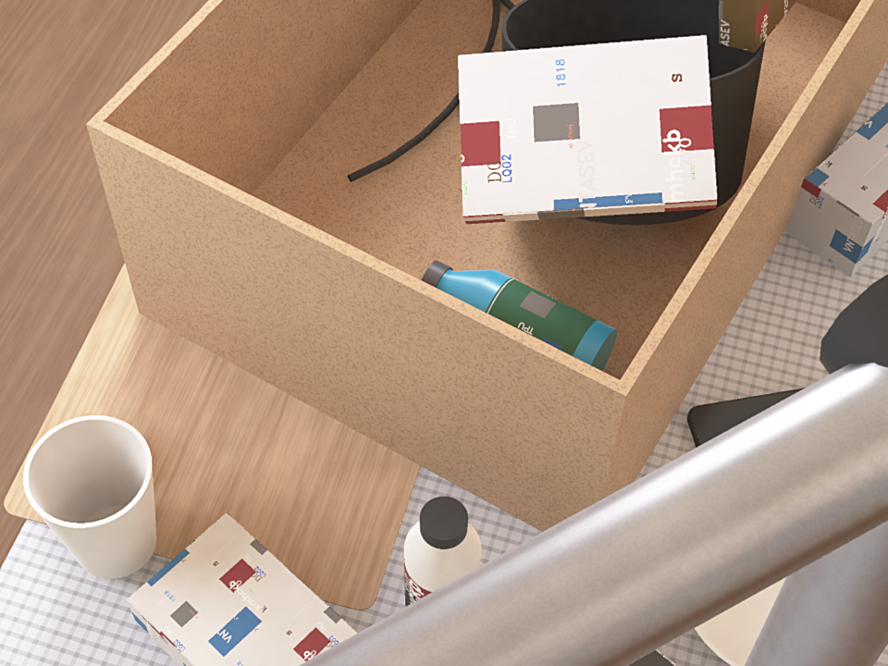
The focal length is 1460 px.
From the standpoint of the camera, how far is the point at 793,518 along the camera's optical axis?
1.231ft

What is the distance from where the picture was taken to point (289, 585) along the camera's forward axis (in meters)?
0.98

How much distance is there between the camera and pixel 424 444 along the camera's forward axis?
3.430 ft

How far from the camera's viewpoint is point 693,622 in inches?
15.02

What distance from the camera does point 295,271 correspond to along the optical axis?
3.144ft

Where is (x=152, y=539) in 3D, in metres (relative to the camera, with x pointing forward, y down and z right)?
(1.015, 0.144, -0.203)

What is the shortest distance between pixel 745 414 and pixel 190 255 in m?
0.43

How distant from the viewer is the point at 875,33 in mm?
1140

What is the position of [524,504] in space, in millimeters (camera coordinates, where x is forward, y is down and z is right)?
(1029, 121, 57)

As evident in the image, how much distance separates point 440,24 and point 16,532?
0.92m

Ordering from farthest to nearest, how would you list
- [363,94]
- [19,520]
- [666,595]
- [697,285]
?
[19,520] > [363,94] > [697,285] > [666,595]

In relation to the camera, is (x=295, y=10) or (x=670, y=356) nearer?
(x=670, y=356)

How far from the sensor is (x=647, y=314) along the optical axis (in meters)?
1.15

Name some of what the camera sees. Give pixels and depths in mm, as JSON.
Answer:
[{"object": "cup", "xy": [95, 488], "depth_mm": 1028}]

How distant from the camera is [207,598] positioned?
3.192 ft

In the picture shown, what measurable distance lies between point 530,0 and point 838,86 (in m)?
0.25

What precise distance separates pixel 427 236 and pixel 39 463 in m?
0.38

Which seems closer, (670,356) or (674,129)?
(670,356)
